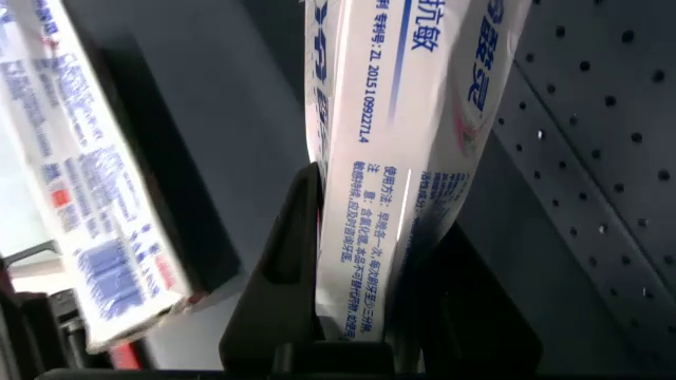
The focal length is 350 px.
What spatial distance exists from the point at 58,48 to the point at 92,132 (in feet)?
0.170

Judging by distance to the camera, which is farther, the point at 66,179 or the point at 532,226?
the point at 532,226

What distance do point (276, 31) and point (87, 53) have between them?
0.128 m

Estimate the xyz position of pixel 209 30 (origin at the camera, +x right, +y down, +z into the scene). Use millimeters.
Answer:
(-95, -121, 259)

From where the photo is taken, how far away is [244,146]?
9.43 inches

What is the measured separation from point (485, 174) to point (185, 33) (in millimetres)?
251

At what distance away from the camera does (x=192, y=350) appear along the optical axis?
0.672 ft

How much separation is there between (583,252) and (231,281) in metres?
0.249

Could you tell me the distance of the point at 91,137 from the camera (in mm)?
170

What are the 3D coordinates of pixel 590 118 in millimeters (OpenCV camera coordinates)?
(151, -42, 201)

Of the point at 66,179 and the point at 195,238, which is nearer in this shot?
the point at 66,179

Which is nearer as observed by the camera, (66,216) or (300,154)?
(66,216)

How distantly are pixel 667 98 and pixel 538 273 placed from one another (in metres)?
0.136

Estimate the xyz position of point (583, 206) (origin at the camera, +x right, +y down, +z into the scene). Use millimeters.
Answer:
(169, 11, 232)

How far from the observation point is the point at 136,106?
0.776 ft

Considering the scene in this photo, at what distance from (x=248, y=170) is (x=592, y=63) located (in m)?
0.214

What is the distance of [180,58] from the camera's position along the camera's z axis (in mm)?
251

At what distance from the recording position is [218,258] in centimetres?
21.8

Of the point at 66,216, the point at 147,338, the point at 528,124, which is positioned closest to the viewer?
the point at 66,216

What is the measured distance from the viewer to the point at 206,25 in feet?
0.852

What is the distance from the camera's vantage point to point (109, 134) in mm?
170

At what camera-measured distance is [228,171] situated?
0.766 ft

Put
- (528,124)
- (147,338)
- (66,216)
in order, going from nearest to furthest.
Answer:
(66,216) → (147,338) → (528,124)
